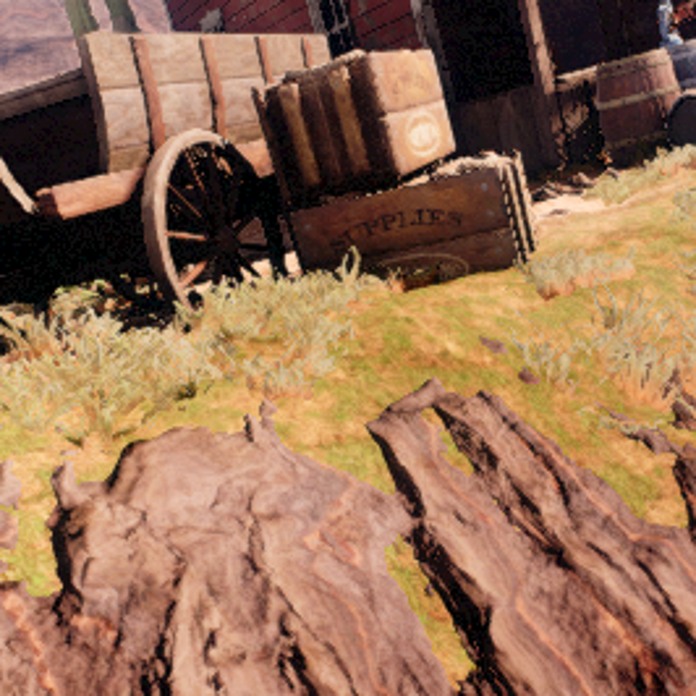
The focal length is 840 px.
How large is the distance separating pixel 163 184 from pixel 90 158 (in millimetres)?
476

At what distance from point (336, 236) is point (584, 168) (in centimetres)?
416

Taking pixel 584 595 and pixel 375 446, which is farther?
pixel 375 446

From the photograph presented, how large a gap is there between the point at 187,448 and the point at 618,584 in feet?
4.07

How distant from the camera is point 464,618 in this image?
2024 mm

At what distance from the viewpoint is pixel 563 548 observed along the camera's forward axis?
7.46 feet

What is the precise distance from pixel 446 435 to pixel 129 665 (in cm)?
109

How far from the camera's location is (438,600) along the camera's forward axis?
6.75ft

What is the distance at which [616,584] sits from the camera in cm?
221

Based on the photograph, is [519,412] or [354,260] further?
[354,260]

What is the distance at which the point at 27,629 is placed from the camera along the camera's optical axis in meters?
1.83

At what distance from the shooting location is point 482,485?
2373mm

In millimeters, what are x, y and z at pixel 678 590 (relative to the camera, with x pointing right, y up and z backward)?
(905, -658, -2217)

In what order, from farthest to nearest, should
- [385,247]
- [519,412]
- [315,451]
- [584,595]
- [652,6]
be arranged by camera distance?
1. [652,6]
2. [385,247]
3. [519,412]
4. [315,451]
5. [584,595]

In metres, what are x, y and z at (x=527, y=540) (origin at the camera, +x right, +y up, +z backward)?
(0.50, -0.52, -2.26)

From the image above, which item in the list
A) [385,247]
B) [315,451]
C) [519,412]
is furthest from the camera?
[385,247]

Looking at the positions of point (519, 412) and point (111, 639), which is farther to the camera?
point (519, 412)

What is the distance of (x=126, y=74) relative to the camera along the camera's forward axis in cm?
402

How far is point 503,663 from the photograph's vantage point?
198 cm

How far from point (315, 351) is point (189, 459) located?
647 millimetres

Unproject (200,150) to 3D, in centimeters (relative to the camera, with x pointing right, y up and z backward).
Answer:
(-79, 108, -464)

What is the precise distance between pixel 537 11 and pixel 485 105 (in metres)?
1.32

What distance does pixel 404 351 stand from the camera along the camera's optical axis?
2.79m
